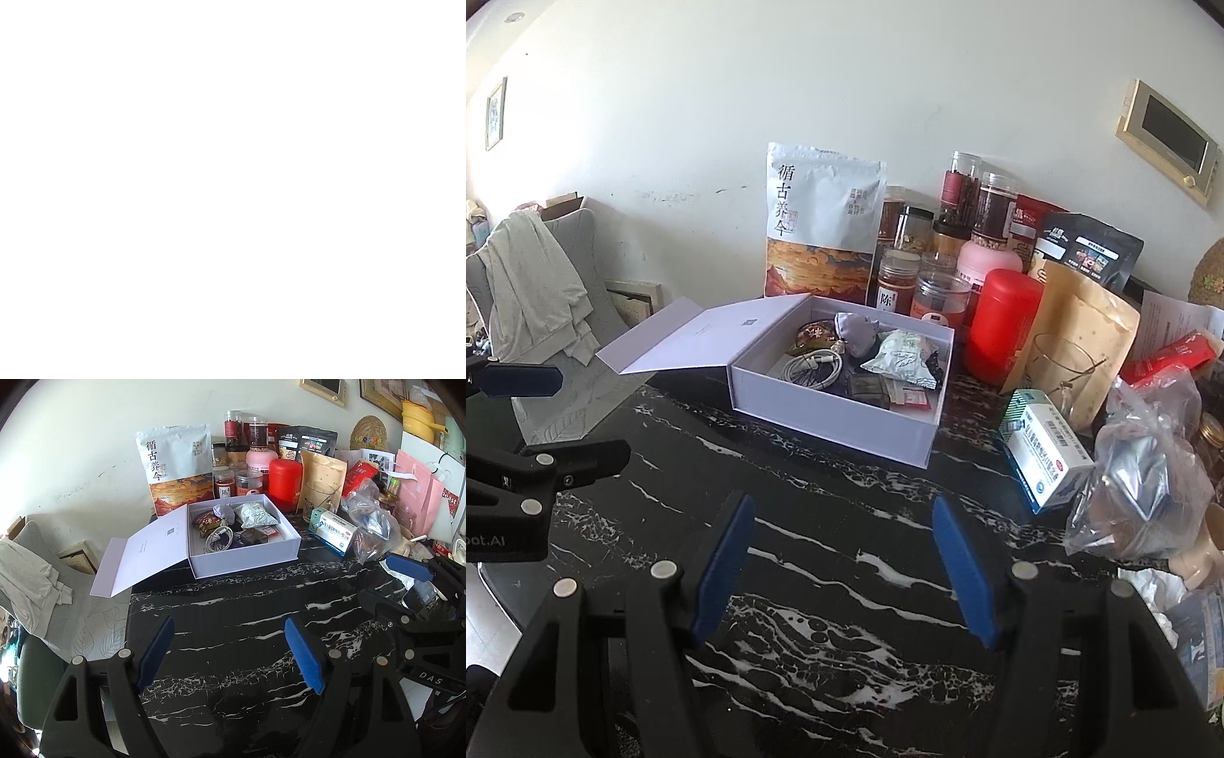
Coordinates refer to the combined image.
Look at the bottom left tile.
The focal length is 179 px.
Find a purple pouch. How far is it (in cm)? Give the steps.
Location: (224, 512)
Opposite edges: (215, 505), (235, 518)
Apparent size = √((235 − 215)² + (518 − 505)²) = 24 px
Physical size ≈ 5.9 cm
Depth = focal length × physical size ÷ apparent size = 179 × 5.9 ÷ 24 = 44.0 cm
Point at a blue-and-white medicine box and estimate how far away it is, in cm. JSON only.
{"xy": [331, 530], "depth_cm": 37.5}
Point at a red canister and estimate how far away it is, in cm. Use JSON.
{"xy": [284, 480], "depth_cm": 44.5}
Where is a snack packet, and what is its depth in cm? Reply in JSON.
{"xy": [255, 514], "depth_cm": 41.0}
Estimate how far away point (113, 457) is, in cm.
47.5
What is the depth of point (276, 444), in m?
0.533
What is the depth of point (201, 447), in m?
0.386
